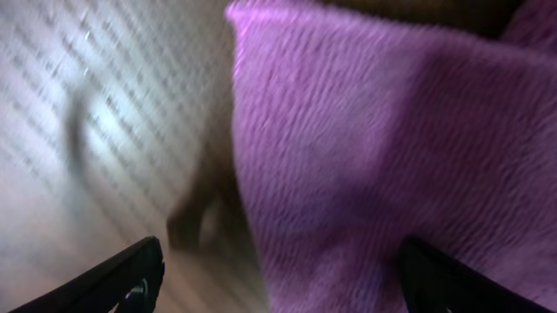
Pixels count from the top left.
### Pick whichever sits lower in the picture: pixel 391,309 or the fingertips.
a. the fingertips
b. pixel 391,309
b. pixel 391,309

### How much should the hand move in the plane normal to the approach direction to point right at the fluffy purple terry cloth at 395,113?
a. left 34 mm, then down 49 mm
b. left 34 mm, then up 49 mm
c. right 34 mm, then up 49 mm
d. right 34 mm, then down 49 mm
c. right 34 mm, then up 49 mm

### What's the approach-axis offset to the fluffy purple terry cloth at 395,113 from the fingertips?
5 mm.

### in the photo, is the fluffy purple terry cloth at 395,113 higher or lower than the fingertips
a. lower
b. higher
b. higher

